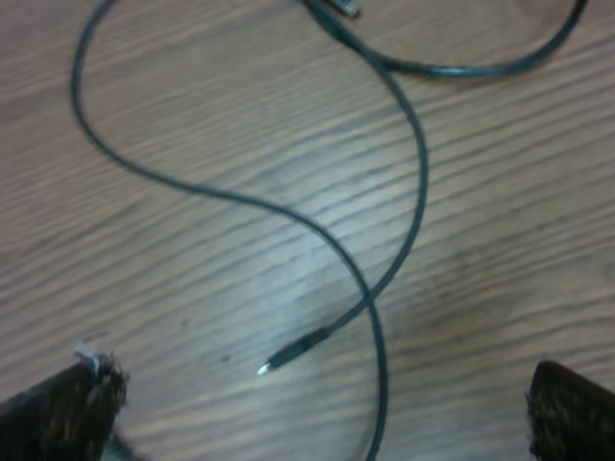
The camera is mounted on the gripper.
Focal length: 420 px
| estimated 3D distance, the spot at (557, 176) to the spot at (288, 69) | 15.7 centimeters. |
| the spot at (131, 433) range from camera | 24.1 centimeters. |
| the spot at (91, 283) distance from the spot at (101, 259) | 1.6 centimeters. |
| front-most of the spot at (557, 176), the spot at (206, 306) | The spot at (557, 176). |
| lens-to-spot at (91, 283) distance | 25.3 centimeters. |
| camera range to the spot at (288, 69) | 23.9 centimeters. |
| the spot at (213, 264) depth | 23.9 centimeters. |
